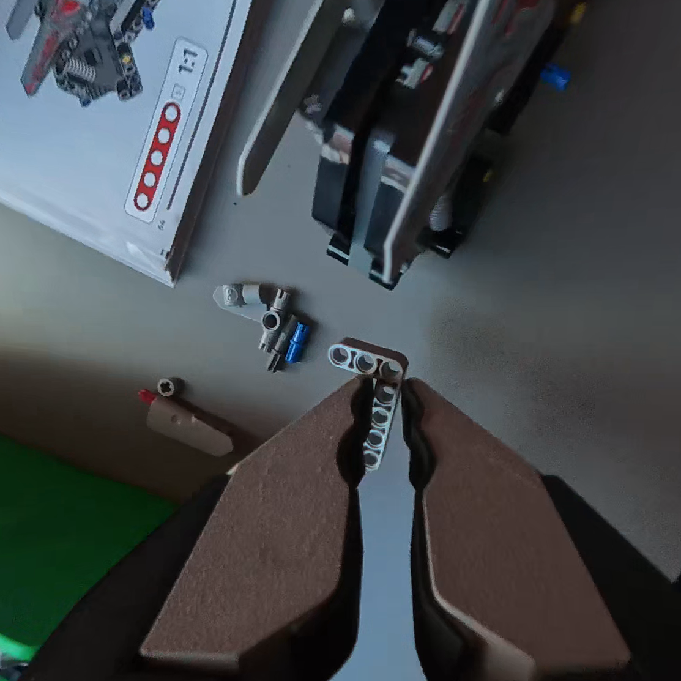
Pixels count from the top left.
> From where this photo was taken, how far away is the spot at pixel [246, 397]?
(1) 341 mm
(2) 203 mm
2
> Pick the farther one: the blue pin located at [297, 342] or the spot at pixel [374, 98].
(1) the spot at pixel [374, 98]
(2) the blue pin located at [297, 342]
2
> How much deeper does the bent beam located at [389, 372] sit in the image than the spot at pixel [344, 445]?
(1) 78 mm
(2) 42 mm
2
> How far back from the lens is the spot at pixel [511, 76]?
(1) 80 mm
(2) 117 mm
2
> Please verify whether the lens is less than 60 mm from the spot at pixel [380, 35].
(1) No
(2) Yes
1
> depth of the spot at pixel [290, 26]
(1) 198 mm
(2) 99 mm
1
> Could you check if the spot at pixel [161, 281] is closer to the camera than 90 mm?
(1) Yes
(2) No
2
